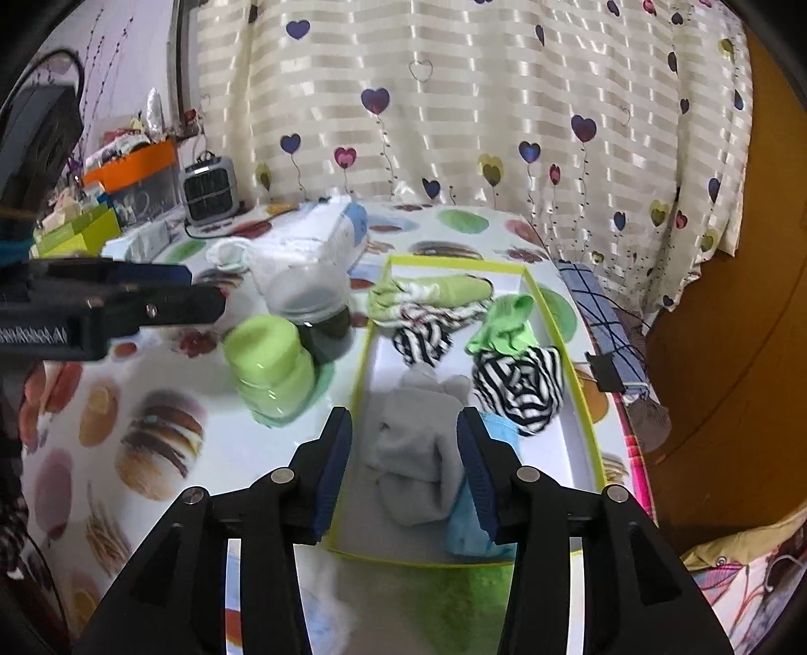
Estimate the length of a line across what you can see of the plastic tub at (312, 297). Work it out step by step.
Real size ≈ 8.1 cm
Edges: (287, 269), (351, 340)
Size in the image = √((351 − 287)² + (340 − 269)²) = 96 px
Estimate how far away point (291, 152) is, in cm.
53.9
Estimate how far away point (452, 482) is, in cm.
13.9
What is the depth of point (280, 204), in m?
0.570
